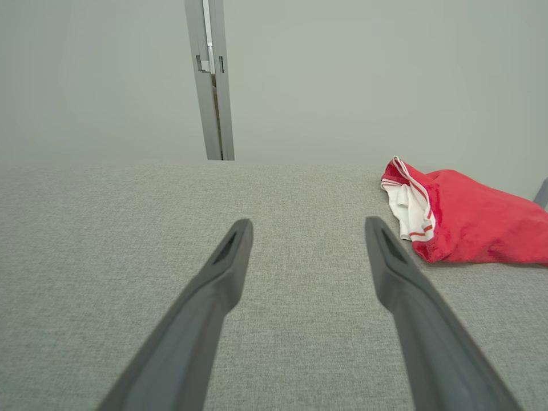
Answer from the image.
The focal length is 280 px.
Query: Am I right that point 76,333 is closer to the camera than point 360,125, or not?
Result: yes
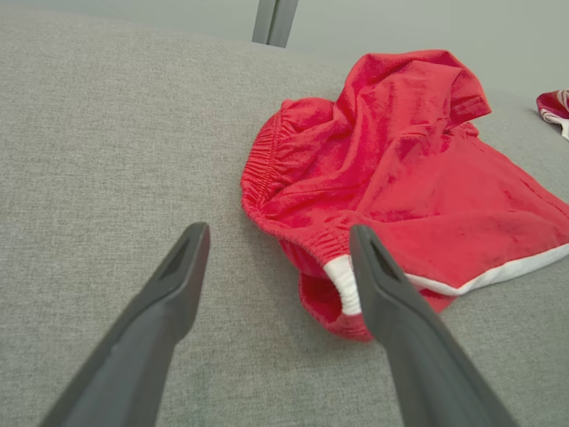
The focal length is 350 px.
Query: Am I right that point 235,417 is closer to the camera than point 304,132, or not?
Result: yes
